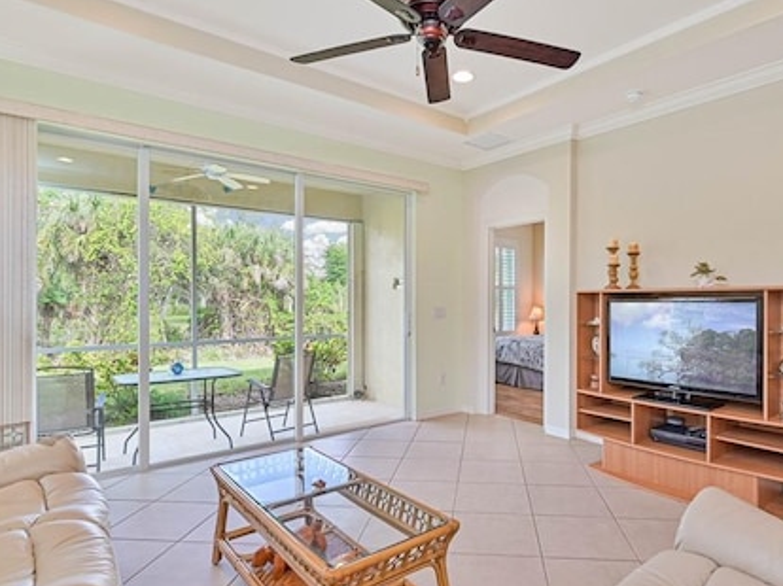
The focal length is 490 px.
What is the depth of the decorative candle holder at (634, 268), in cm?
382.8
